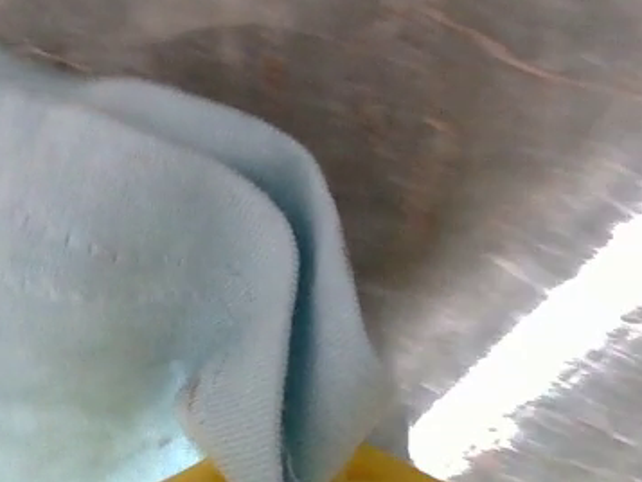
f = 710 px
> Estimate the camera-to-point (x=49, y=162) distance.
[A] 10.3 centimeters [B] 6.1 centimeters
[A] 10.3 centimeters
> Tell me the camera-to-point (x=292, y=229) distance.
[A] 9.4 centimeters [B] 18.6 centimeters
[A] 9.4 centimeters
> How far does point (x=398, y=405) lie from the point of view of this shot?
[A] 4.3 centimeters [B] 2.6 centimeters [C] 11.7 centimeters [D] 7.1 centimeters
[C] 11.7 centimeters
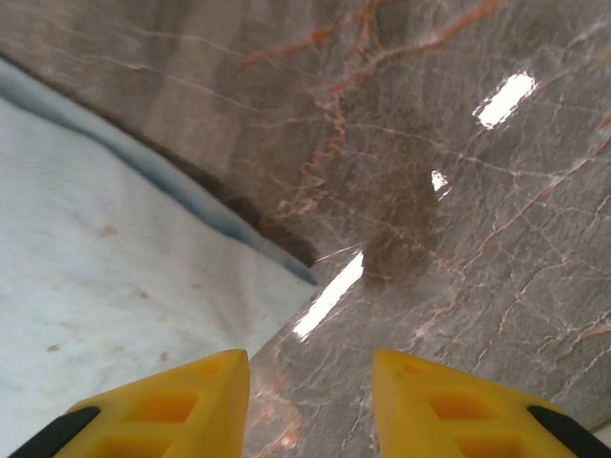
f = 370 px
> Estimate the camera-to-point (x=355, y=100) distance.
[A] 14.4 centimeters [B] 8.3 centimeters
[B] 8.3 centimeters
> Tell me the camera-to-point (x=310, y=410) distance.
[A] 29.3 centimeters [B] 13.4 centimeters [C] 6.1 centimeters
[B] 13.4 centimeters
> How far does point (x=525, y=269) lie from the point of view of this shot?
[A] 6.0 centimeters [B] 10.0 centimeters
[B] 10.0 centimeters
